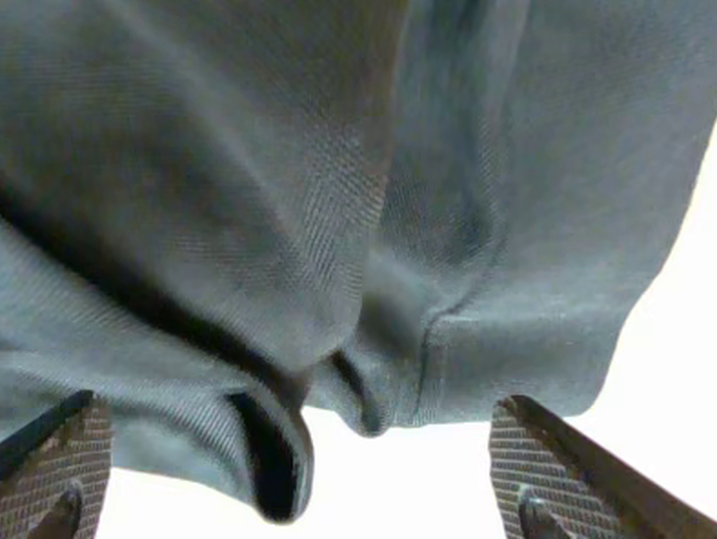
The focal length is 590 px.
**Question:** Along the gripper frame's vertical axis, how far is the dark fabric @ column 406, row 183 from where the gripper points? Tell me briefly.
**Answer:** Should be 1.8 cm up.

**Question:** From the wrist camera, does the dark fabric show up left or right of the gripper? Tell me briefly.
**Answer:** My answer: right.

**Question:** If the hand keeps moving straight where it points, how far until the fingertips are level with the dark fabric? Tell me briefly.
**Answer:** Close to 6.0 cm.

